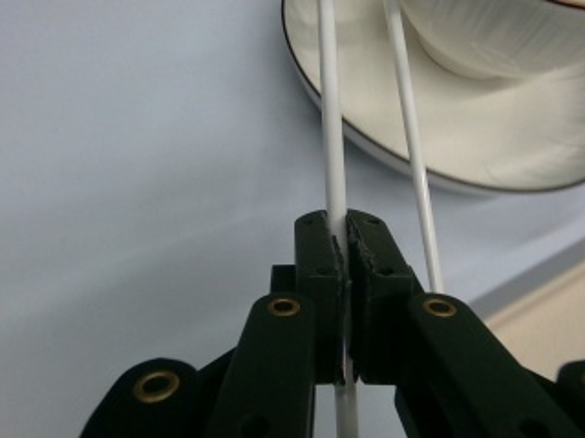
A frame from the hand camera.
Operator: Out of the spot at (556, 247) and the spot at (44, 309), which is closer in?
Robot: the spot at (44, 309)
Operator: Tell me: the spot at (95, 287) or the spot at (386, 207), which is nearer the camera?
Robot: the spot at (95, 287)
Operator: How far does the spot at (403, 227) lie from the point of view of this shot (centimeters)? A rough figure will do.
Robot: 18 centimeters
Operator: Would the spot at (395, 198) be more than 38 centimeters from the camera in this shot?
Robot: no
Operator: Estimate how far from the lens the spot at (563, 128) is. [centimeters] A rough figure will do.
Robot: 20 centimeters
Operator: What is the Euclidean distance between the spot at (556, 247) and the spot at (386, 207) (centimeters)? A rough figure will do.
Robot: 8 centimeters
